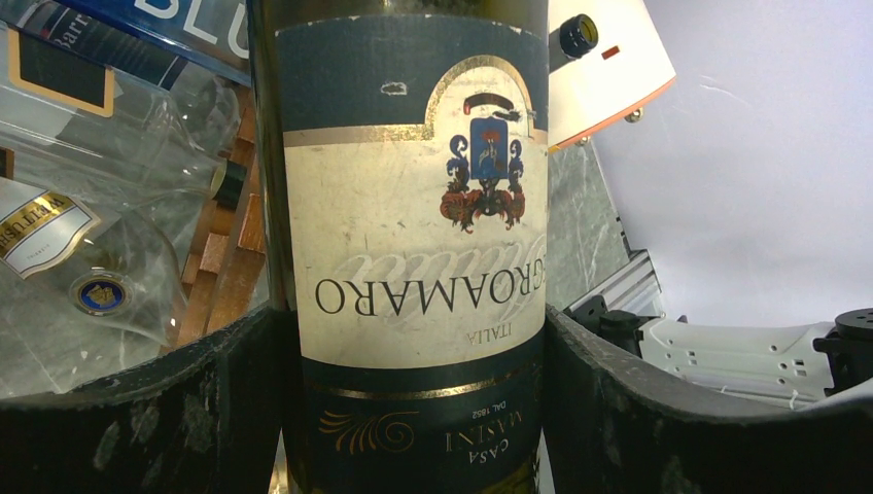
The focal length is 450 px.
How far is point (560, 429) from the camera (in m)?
0.11
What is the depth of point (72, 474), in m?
0.06
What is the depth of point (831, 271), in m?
0.66
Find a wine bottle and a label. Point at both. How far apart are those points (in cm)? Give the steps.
Wine bottle: at (402, 84), depth: about 8.7 cm
Label: at (46, 220), depth: about 29.1 cm
Difference across the image: about 25.2 cm
Depth difference = 29.1 - 8.7 = 20.4 cm
Distance = sqrt(difference across the image^2 + depth difference^2) = sqrt(25.2^2 + 20.4^2) = 32.4 cm
